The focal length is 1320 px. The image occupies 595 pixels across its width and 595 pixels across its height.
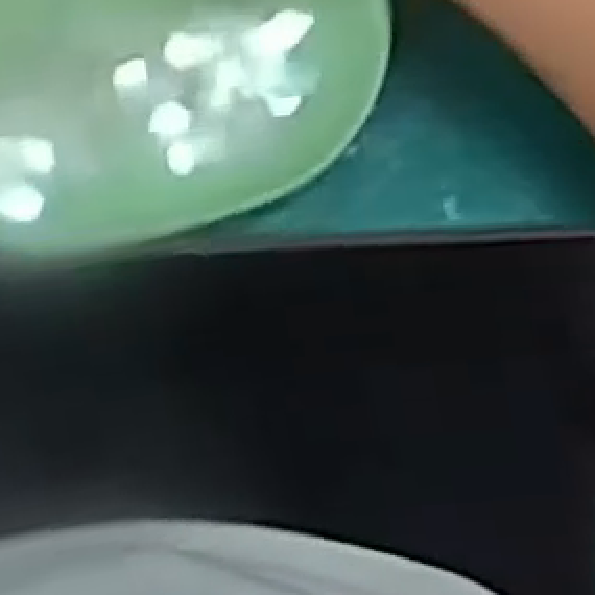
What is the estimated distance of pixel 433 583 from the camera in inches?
22.52

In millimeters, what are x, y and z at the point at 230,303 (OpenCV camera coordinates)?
(-37, 3, 724)

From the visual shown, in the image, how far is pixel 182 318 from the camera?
725 mm

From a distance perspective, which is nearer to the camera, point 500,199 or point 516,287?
point 500,199

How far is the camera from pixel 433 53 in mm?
394

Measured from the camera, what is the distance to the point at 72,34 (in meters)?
0.375

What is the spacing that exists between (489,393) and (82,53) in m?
0.384

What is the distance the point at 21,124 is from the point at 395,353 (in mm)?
381

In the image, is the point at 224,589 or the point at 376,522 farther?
the point at 376,522

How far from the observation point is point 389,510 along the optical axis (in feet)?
2.374

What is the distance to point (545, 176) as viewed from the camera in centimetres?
39.0

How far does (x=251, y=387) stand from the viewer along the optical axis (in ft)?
2.394

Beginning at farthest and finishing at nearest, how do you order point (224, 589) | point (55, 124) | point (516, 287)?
point (516, 287), point (224, 589), point (55, 124)

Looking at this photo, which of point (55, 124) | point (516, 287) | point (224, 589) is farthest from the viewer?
point (516, 287)

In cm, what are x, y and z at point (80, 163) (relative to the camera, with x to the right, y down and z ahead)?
(-6.1, -3.7, 36.5)

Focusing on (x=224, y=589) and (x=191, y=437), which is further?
(x=191, y=437)

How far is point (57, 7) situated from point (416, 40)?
10.6 cm

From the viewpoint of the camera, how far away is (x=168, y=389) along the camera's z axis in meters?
0.728

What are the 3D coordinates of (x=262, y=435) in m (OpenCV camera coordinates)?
(-0.020, 0.076, 0.732)

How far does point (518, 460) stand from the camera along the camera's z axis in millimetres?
703

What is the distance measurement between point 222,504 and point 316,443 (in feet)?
0.205

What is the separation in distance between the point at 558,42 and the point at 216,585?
0.259 m

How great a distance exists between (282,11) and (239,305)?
0.357 m
